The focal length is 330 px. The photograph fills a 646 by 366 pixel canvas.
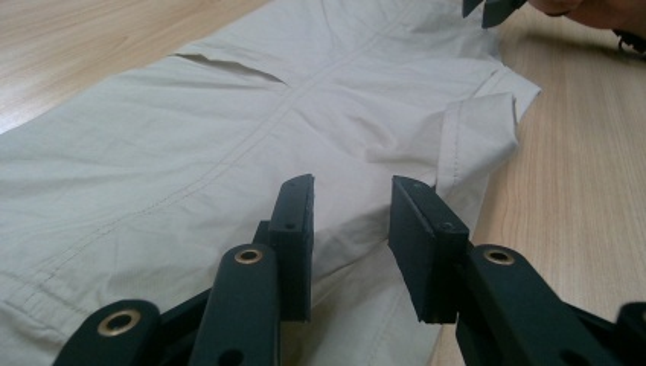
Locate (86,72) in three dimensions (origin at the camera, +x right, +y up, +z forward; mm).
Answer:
(-159, 74, 222)

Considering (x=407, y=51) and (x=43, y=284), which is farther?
(x=407, y=51)

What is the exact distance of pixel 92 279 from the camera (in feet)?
0.400

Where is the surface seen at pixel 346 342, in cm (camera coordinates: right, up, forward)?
(0.9, -5.8, 12.0)

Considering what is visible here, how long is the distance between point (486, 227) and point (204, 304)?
5.57 inches

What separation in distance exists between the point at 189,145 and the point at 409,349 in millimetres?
141

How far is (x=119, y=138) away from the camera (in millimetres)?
170

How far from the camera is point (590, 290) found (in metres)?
0.143

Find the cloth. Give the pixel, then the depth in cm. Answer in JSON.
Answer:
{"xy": [189, 138], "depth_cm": 17.8}

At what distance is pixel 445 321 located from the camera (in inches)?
3.11

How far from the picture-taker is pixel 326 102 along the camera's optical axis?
209mm

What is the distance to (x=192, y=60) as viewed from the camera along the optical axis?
22.2 centimetres

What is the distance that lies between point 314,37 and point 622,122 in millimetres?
235

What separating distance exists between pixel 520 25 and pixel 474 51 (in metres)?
0.130

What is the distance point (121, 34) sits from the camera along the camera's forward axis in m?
0.262

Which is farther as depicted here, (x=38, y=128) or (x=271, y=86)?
(x=271, y=86)

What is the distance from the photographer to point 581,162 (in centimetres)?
20.2

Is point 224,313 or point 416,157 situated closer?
point 224,313
